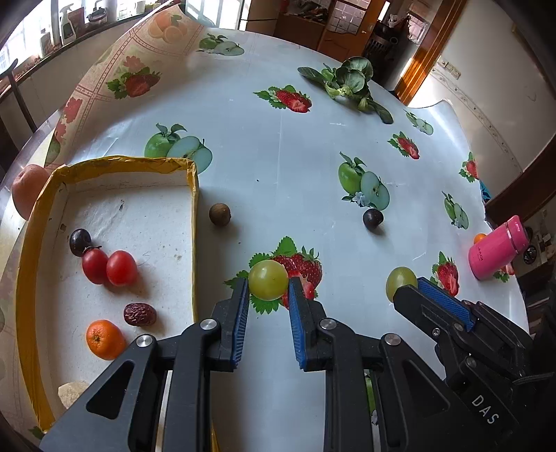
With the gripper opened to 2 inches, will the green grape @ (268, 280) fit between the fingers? Yes
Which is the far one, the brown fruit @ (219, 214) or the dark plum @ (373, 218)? dark plum
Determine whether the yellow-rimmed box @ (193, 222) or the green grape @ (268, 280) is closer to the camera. green grape
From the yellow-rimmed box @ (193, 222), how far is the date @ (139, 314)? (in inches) 3.5
